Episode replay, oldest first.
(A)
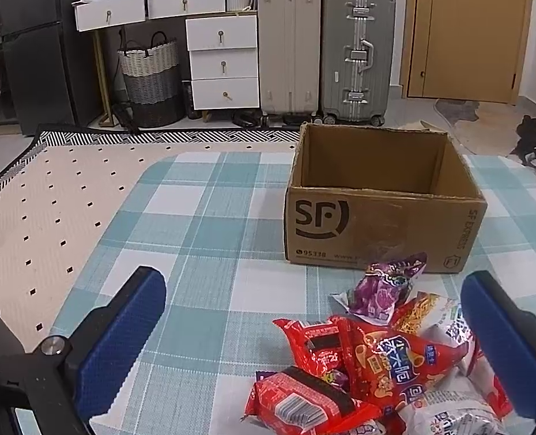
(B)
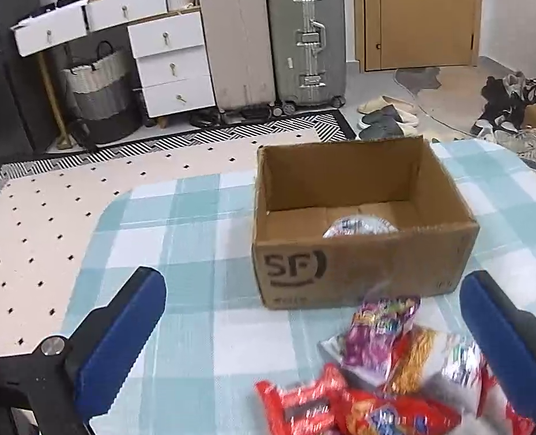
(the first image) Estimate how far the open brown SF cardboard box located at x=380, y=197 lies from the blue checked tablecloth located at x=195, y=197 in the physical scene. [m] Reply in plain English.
In the real scene, the blue checked tablecloth located at x=195, y=197 and the open brown SF cardboard box located at x=380, y=197 are separated by 0.285 meters, point to point.

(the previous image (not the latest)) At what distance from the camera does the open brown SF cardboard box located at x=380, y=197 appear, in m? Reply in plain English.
The z-distance from the camera to the open brown SF cardboard box located at x=380, y=197 is 0.316 meters.

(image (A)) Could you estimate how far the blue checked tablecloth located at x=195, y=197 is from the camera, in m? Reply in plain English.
From the lens, the blue checked tablecloth located at x=195, y=197 is about 0.509 meters away.

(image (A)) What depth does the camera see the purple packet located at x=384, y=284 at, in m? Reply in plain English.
The estimated depth of the purple packet located at x=384, y=284 from the camera is 0.298 meters.

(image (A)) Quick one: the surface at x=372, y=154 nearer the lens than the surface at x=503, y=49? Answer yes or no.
yes

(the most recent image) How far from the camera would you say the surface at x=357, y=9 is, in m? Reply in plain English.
In camera coordinates, the surface at x=357, y=9 has a depth of 1.800 meters.

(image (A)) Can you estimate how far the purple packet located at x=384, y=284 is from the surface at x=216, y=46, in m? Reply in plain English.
The Euclidean distance from the surface at x=216, y=46 to the purple packet located at x=384, y=284 measures 1.563 meters.

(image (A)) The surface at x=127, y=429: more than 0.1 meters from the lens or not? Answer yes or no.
yes

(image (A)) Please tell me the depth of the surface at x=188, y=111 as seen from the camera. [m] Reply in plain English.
Relative to the camera, the surface at x=188, y=111 sits at a depth of 1.886 meters.

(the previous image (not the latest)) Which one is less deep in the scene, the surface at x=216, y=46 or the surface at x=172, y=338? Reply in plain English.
Of the two, the surface at x=216, y=46 and the surface at x=172, y=338, the one nearest the camera is the surface at x=172, y=338.

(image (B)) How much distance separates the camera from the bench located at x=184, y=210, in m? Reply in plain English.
The camera is separated from the bench located at x=184, y=210 by 0.509 meters.

